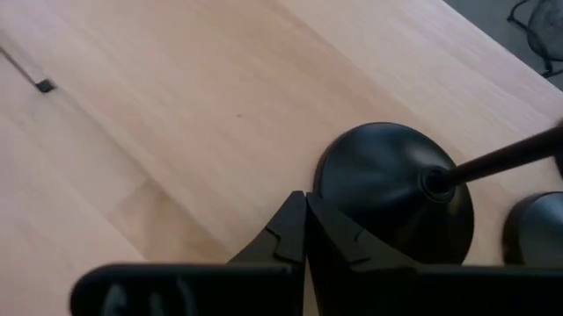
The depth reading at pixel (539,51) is 173.2 centimeters.
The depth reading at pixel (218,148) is 11.1 centimeters.
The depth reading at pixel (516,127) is 14.8 centimeters.
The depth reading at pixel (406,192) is 11.0 centimeters.
